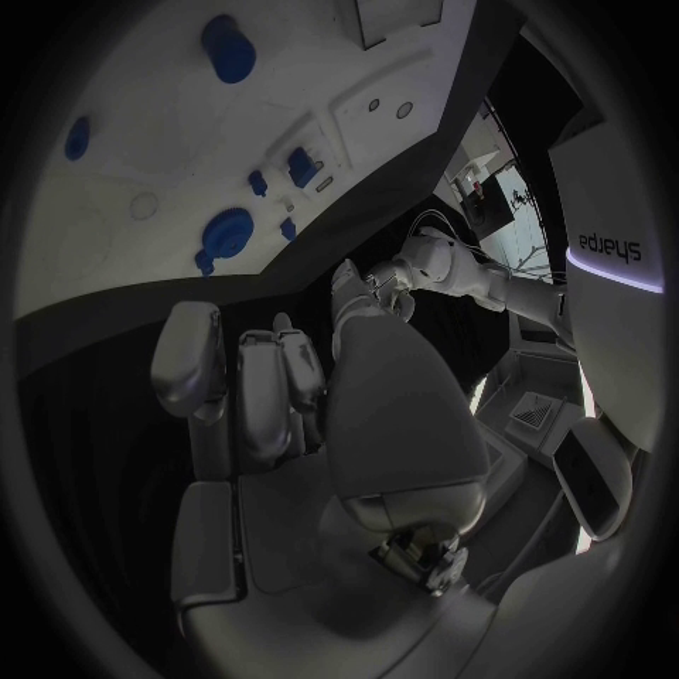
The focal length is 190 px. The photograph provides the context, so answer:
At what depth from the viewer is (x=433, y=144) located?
0.248 metres

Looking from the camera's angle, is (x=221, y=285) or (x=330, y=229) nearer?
(x=221, y=285)

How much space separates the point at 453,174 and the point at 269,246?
1.644 m

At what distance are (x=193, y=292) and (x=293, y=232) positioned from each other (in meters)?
0.166

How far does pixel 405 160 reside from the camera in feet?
0.873

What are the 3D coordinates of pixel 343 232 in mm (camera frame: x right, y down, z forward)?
(21, -215, 447)

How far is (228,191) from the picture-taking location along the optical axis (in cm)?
13.9

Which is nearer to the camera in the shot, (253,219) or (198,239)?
(198,239)

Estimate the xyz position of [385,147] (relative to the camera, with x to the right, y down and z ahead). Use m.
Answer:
(0.068, -0.207, 0.201)

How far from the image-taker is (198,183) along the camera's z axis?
0.355 feet

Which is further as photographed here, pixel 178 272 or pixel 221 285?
pixel 221 285

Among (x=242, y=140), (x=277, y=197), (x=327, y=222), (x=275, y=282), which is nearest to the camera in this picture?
(x=242, y=140)

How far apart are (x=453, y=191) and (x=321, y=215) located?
1595 millimetres

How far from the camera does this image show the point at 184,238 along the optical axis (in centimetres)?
14.3

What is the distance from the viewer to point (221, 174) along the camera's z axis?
0.118 m

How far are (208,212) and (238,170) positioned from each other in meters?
0.045

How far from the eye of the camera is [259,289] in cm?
42.4

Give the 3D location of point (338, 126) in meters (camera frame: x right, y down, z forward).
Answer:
(0.004, -0.162, 0.136)

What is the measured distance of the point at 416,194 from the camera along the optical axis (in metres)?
0.469

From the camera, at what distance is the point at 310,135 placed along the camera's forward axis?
130 millimetres

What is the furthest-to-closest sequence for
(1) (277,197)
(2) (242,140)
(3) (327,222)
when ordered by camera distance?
(3) (327,222) → (1) (277,197) → (2) (242,140)

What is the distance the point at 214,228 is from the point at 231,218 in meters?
0.019

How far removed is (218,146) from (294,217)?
6.60 inches
